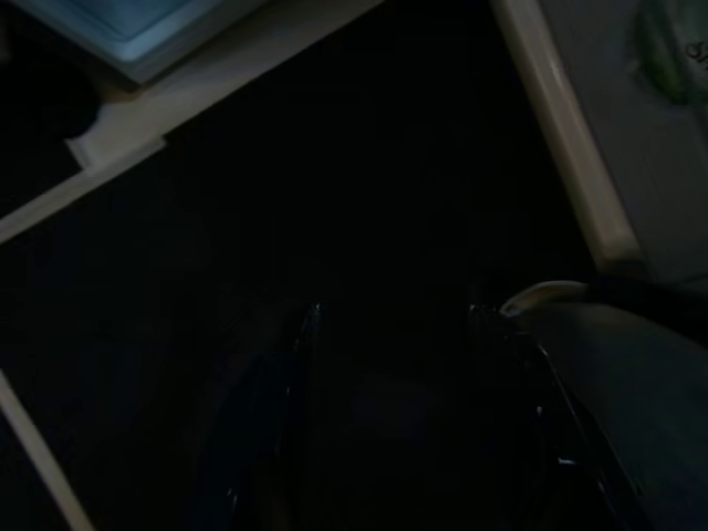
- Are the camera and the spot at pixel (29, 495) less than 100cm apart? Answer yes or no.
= yes
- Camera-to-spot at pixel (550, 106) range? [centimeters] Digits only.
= 57.4
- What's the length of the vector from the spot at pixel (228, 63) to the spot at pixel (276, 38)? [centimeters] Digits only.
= 6.6
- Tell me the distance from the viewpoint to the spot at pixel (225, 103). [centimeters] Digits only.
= 55.8
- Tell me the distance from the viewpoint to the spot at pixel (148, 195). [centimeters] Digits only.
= 56.0
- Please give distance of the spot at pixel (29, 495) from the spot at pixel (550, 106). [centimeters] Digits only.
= 82.8
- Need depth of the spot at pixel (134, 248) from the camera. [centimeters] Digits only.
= 56.3
